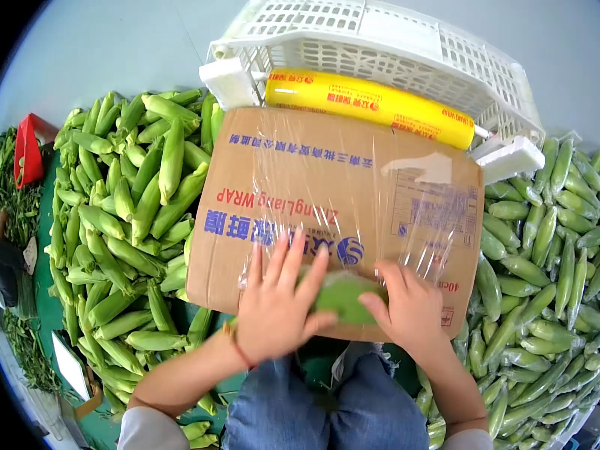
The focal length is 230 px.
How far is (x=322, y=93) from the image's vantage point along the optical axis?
36.9 cm

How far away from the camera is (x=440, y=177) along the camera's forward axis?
33.4 centimetres

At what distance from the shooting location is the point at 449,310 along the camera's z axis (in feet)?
1.029

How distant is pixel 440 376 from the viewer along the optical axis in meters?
0.217

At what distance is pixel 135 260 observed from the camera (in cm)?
48.6

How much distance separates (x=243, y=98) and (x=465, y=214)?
0.432 metres

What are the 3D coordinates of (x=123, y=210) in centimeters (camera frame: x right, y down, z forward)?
(-41.1, -3.3, 41.8)

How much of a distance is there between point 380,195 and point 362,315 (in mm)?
180

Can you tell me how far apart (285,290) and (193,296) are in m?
0.175

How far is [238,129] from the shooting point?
1.166ft

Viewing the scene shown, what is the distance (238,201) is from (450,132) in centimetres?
40.4

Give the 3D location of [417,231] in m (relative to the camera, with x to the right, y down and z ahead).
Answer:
(0.183, 0.011, 0.329)

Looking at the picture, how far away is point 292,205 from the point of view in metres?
0.340

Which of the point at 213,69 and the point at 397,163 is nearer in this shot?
the point at 213,69

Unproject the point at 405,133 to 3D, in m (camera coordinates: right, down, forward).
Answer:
(0.182, -0.162, 0.353)

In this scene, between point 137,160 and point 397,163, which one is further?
point 137,160

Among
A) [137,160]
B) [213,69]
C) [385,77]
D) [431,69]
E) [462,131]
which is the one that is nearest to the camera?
[213,69]

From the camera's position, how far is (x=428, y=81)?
0.347m

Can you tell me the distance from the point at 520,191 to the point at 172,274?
3.419ft

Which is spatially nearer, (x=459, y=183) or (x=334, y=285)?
(x=334, y=285)

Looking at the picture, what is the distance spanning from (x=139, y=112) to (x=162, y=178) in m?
0.303

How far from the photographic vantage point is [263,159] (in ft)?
1.145

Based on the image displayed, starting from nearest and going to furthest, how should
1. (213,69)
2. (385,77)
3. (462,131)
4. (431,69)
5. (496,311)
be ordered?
(213,69) < (431,69) < (462,131) < (385,77) < (496,311)
